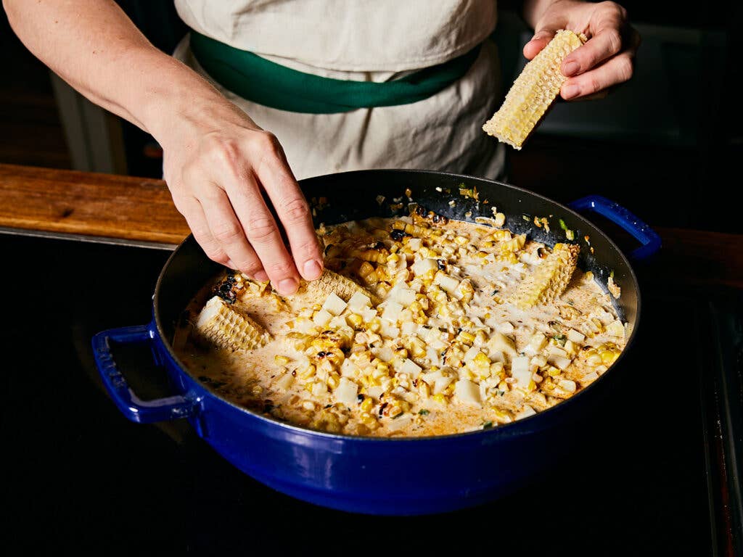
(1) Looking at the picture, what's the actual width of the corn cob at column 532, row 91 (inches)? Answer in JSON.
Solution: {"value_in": 1.2}
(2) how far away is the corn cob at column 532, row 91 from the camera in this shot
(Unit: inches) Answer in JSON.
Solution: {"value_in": 32.5}
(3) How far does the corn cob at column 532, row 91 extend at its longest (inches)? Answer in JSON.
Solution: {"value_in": 3.9}
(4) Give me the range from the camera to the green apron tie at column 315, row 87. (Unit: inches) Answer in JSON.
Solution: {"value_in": 37.4}
